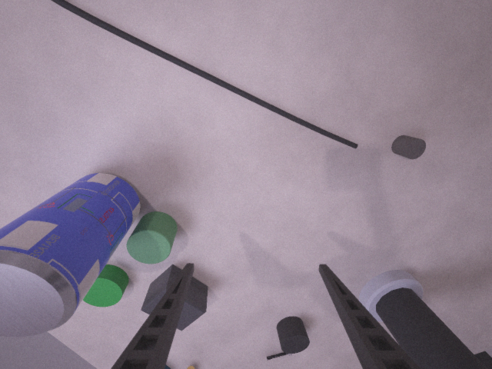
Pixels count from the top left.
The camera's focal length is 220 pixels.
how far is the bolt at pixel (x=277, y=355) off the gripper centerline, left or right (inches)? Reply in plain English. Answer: 1.9 in right, roughly.
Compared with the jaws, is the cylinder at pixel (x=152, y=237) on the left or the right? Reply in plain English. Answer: It's left for the cylinder at pixel (x=152, y=237).
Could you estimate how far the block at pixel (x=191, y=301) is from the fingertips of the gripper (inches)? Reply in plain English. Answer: I estimate 6.0 in.
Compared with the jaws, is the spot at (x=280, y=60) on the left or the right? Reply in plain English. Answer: For the spot at (x=280, y=60), it's right.
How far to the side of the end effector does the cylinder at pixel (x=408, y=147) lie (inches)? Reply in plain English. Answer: Roughly 6.3 in right.
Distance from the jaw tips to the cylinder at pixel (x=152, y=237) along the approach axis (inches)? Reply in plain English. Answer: 2.6 in.
